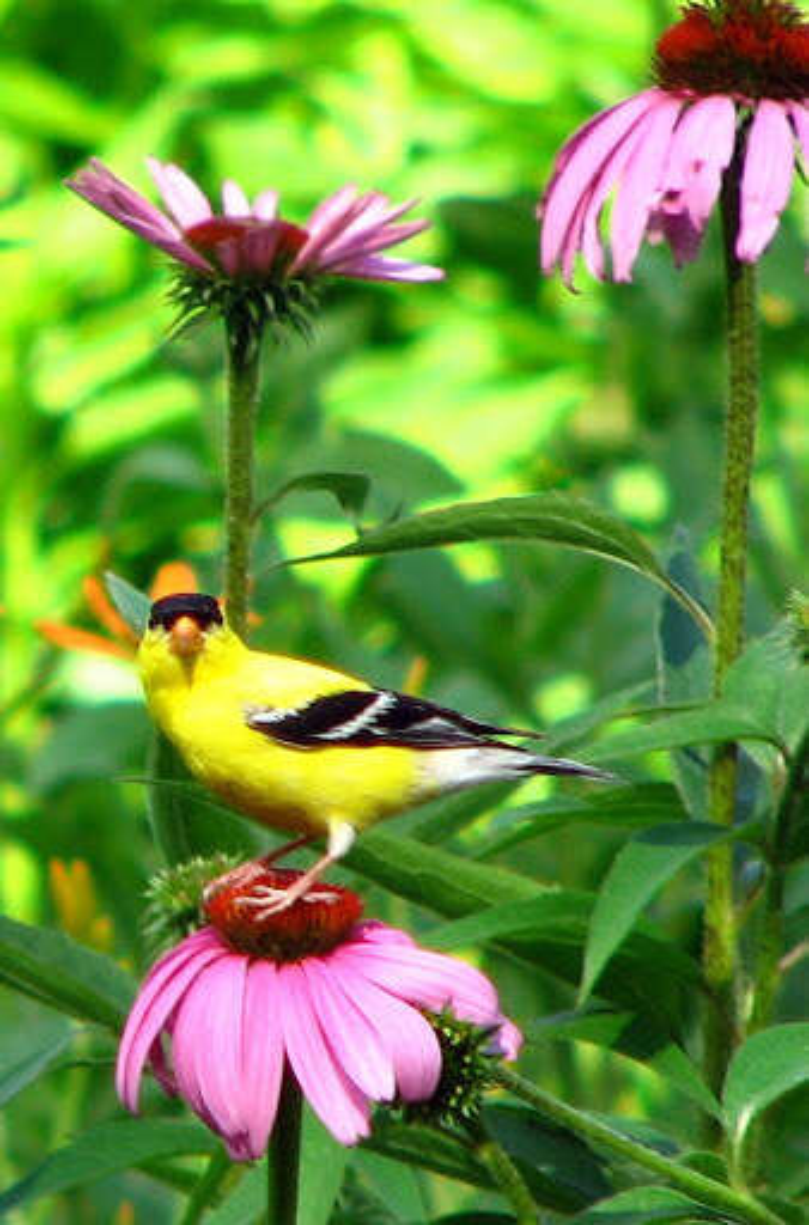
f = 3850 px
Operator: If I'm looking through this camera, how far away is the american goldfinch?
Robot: The american goldfinch sits about 89.3 centimeters away.
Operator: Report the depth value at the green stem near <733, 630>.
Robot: Maybe 86.2 centimeters.
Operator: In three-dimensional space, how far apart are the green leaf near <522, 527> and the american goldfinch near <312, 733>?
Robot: Roughly 7.8 centimeters.
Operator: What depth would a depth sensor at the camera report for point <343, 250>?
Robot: 93.6 centimeters.
